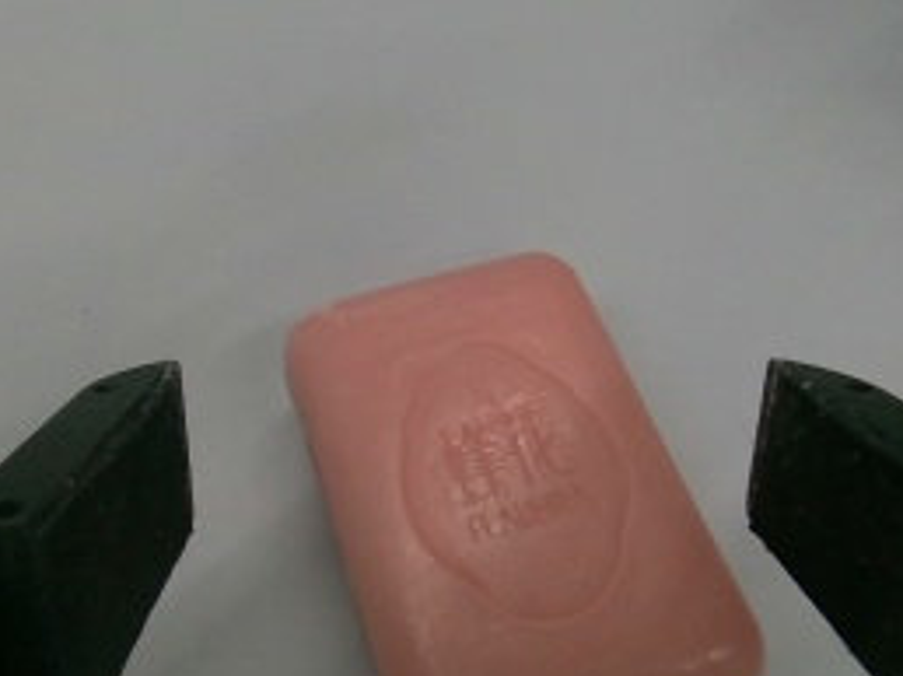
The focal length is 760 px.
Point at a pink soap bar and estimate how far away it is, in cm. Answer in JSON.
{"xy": [558, 618], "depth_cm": 10.4}
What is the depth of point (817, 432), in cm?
8.5
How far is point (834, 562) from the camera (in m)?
0.083
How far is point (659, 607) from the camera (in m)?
0.105
